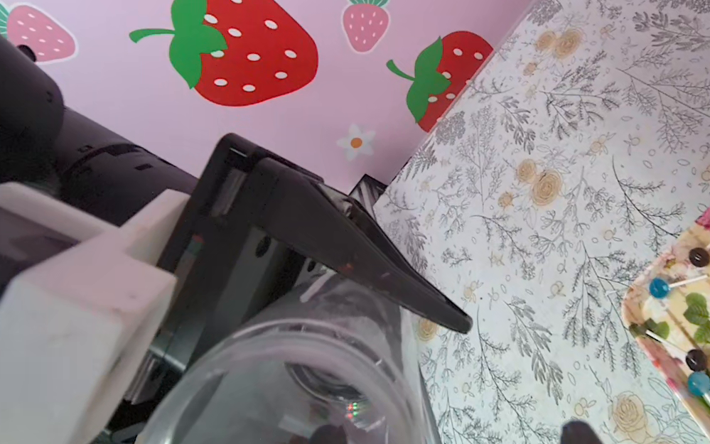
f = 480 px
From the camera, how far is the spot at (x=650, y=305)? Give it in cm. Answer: approx. 34.6 centimeters
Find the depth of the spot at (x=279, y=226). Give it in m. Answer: approx. 0.158 meters
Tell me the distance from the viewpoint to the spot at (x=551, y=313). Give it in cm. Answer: approx. 42.6 centimeters
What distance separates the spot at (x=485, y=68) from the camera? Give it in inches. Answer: approx. 25.8 inches
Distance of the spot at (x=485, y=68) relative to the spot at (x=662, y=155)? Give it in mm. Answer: approx. 324 millimeters
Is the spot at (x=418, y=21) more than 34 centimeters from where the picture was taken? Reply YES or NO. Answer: YES
